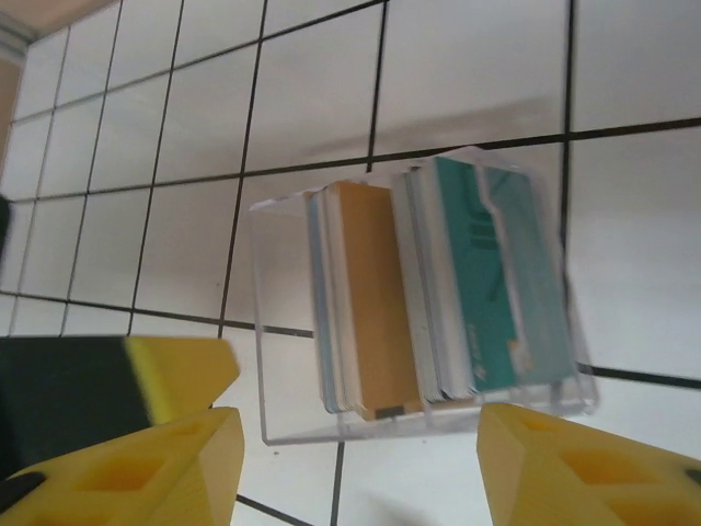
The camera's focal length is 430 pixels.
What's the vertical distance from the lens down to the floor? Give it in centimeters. 20 cm
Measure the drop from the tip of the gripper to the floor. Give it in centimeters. 12 cm
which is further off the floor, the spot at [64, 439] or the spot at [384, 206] the spot at [64, 439]
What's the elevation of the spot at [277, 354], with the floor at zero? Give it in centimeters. 0 cm
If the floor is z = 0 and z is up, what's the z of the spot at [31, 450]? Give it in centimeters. 14 cm
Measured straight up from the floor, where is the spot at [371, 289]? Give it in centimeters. 6 cm
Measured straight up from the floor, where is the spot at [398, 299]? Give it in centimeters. 6 cm
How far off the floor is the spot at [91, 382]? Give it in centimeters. 13 cm
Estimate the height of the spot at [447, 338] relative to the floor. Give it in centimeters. 6 cm
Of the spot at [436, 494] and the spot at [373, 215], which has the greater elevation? the spot at [373, 215]
